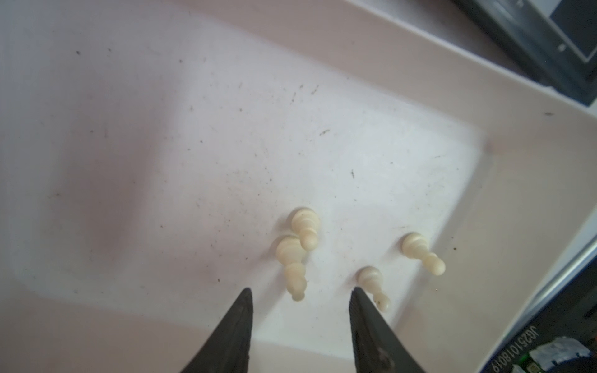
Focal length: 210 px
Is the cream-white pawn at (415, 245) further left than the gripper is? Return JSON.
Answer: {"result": false}
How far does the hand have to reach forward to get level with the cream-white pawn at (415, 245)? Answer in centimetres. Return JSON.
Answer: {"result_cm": 3.4}
